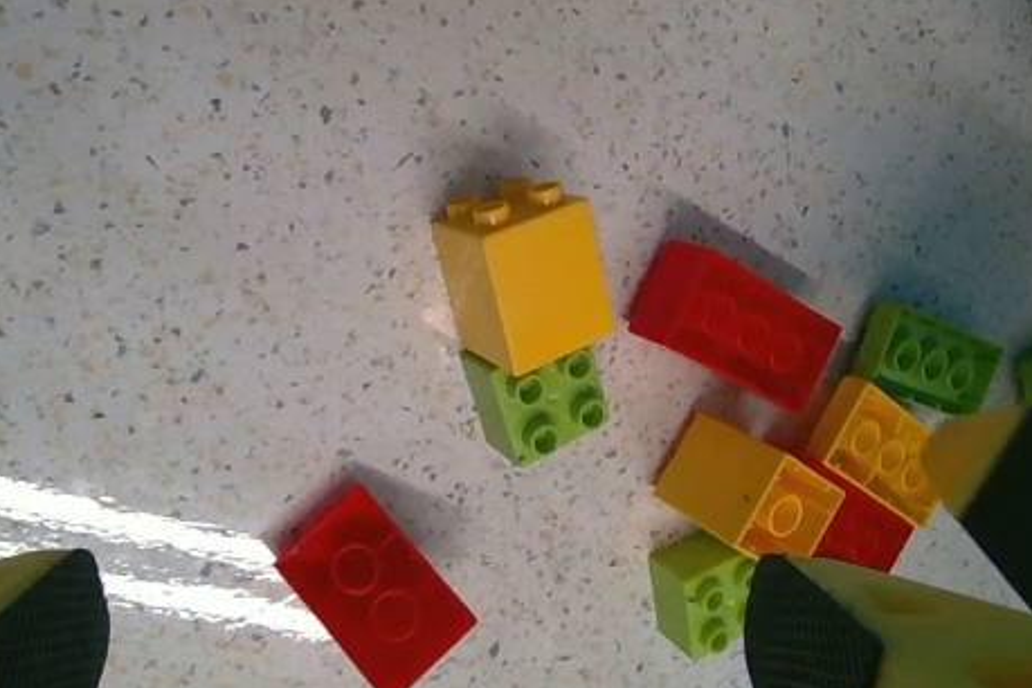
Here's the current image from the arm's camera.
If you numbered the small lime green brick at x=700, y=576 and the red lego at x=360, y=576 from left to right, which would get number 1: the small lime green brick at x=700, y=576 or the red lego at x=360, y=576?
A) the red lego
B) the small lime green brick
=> A)
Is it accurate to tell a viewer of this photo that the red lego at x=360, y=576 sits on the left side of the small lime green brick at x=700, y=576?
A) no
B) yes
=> B)
